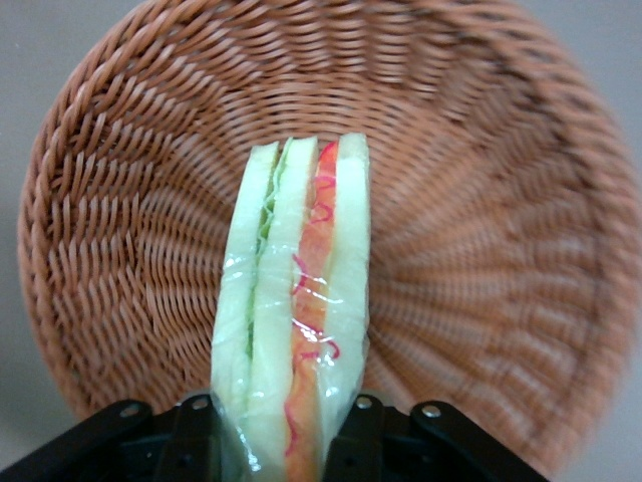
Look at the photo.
The depth of the spot at pixel <413, 210> is 21.1 cm.
Relative to the camera, the spot at pixel <449, 236> sits at a depth of 21.2 cm.
The spot at pixel <400, 263> is at a depth of 21.7 cm.
The 3D distance between the spot at pixel <400, 263> and the spot at pixel <449, 236> comes to 3.0 cm.
The z-distance from the camera to the spot at pixel <176, 464> is 8.5 cm.
The segment joining the spot at pixel <176, 464> and the spot at pixel <266, 281> has a length of 6.1 cm.
